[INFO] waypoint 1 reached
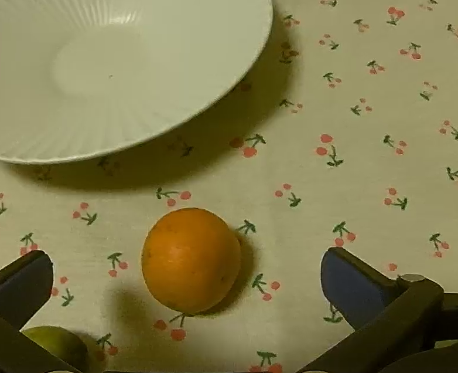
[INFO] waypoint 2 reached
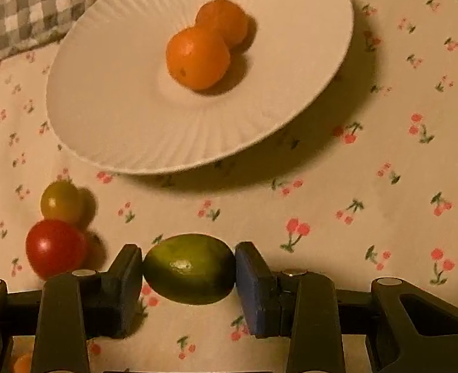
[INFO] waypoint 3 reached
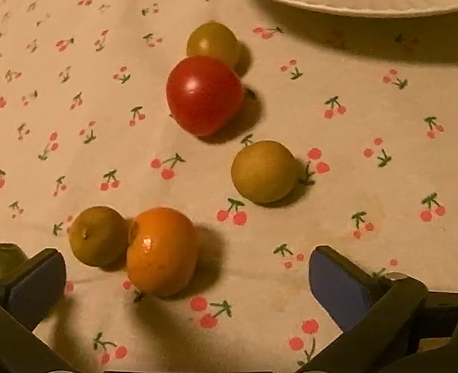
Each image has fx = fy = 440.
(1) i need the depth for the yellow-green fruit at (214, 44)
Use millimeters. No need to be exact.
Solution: 218 millimeters
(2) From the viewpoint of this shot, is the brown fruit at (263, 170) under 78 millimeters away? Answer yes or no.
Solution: No
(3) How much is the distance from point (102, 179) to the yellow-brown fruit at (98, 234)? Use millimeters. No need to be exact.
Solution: 46 millimeters
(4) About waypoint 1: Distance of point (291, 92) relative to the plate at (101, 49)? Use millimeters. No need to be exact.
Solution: 127 millimeters
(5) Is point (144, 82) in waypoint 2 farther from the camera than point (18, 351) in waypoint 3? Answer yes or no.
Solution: Yes
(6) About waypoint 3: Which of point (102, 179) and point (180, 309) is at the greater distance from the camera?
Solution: Point (102, 179)
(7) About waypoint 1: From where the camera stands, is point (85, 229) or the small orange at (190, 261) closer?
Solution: The small orange at (190, 261)
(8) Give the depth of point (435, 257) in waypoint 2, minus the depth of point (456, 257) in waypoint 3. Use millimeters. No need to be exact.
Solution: 40 millimeters
